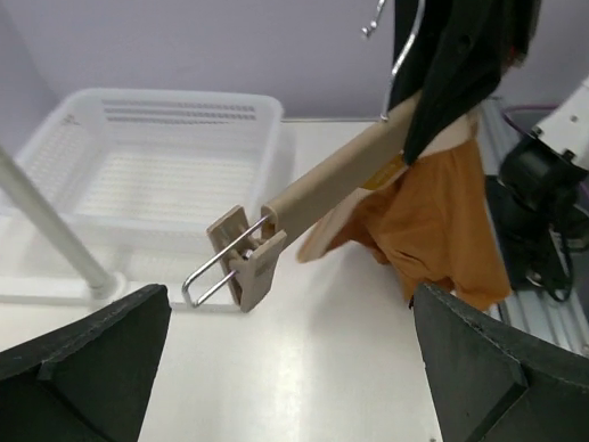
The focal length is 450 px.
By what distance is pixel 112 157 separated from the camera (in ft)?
2.489

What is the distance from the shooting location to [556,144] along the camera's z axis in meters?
0.487

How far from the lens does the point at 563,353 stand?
3.32 inches

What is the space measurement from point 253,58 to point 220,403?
0.555 m

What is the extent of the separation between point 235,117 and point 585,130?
46.8 cm

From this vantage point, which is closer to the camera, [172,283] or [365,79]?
[172,283]

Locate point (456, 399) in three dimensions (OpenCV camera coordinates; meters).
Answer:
(0.040, 0.044, 0.106)

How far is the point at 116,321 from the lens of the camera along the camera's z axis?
0.110 m

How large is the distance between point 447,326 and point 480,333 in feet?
0.061

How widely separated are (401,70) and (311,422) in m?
0.368

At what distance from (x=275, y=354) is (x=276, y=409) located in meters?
0.064

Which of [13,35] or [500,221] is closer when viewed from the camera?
[500,221]

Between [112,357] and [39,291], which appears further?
[39,291]

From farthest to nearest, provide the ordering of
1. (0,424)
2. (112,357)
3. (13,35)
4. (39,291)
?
(13,35)
(39,291)
(112,357)
(0,424)

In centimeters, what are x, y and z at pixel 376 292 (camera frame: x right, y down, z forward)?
(10.5, 9.1, 56.3)

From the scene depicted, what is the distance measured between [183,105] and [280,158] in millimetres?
171

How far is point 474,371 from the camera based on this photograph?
0.094m

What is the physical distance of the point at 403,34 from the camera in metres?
0.255

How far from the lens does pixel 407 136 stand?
27.1 centimetres

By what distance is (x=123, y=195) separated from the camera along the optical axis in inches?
27.56

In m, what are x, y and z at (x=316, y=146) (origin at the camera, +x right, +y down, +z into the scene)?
(0.036, -0.124, 0.751)

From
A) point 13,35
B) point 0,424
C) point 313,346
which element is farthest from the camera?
point 13,35

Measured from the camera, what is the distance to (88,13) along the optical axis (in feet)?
2.396
